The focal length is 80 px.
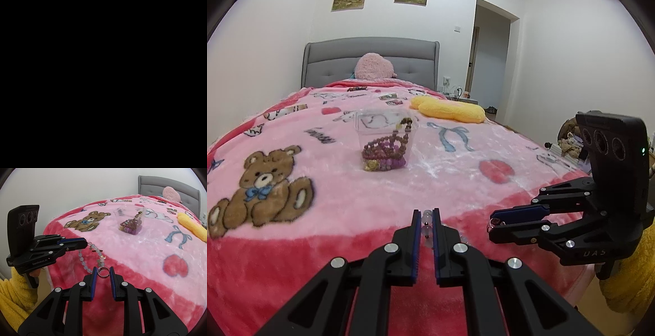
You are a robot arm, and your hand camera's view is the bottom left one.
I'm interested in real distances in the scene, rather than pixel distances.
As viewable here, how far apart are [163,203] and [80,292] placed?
4.726ft

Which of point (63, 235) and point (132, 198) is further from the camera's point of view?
point (132, 198)

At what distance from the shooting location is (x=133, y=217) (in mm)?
201

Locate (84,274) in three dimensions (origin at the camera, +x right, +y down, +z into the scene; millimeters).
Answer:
(-38, 52, 157)

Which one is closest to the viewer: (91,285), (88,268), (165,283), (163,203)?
(91,285)

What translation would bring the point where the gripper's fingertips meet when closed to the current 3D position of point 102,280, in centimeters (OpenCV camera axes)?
(-0.1, 1.9, 0.5)

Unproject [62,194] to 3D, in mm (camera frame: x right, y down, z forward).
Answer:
(-458, -625, 657)

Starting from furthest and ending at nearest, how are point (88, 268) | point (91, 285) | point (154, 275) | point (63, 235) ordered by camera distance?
1. point (63, 235)
2. point (88, 268)
3. point (154, 275)
4. point (91, 285)

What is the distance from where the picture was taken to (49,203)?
61.5 cm

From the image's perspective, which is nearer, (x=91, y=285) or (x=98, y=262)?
(x=91, y=285)

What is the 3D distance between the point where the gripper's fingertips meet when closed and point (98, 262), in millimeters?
35

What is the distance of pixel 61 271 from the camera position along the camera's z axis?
187 millimetres

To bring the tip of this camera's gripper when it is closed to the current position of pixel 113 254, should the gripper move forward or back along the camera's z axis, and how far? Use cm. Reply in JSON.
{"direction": "forward", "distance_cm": 5.8}

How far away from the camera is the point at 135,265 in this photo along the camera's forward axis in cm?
15.3

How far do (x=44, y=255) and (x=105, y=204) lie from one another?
2.124 ft

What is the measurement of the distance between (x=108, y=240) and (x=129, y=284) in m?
0.158

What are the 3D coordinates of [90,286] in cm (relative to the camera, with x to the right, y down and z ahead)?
(-1.3, 3.9, 7.8)

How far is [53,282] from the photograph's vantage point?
163 millimetres

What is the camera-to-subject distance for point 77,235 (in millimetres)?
275

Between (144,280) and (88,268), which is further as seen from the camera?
(88,268)

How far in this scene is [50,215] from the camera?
2.284 feet

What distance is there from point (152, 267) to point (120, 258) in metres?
0.076

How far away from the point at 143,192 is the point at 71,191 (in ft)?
5.201

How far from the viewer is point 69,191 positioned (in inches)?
26.96

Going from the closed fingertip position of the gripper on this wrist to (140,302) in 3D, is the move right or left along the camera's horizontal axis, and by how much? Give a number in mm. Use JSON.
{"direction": "right", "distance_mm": 39}

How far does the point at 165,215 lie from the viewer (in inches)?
14.74

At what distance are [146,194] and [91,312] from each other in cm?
205.2
